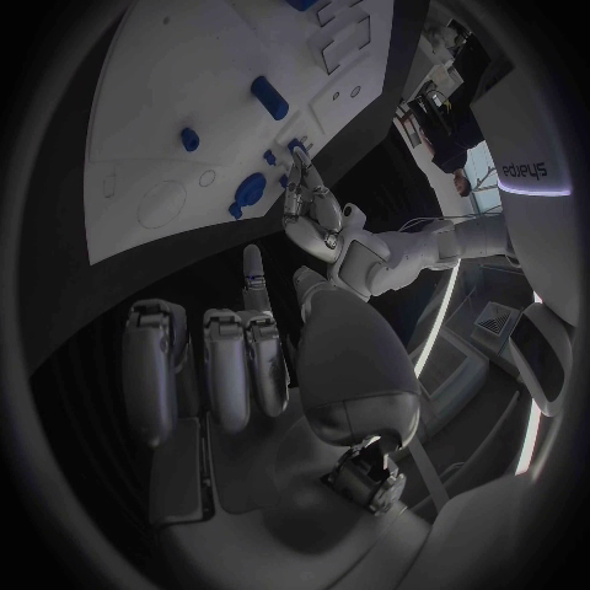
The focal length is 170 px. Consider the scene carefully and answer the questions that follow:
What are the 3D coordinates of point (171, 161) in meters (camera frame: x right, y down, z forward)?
(-0.115, -0.102, 0.113)

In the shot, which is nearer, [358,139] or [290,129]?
[290,129]

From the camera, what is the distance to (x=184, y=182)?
148 millimetres

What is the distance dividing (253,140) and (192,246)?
0.629ft

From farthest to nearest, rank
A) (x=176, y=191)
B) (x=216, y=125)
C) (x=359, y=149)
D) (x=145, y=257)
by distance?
(x=359, y=149), (x=145, y=257), (x=176, y=191), (x=216, y=125)

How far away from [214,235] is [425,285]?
5.576 ft

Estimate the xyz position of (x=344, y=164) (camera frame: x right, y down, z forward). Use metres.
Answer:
(0.202, -0.395, 0.528)

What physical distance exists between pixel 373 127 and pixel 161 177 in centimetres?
56.2

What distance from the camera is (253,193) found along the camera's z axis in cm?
25.6

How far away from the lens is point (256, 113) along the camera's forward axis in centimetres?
12.7

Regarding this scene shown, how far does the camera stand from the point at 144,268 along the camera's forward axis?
19.6cm

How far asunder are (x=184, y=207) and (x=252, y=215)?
217 mm

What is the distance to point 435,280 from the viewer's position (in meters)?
1.251

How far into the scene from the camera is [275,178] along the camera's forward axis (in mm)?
309

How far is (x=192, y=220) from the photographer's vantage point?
0.704 feet

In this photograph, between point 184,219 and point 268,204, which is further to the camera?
point 268,204

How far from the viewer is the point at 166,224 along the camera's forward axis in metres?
0.172

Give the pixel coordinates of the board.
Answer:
(148, 100)
